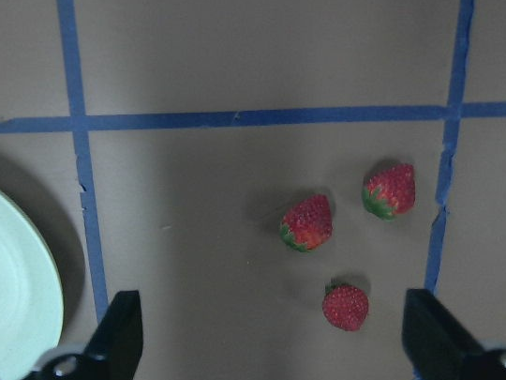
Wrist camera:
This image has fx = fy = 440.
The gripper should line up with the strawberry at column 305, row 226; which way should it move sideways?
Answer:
Right
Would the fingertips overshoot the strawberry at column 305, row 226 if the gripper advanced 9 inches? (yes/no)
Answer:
Yes
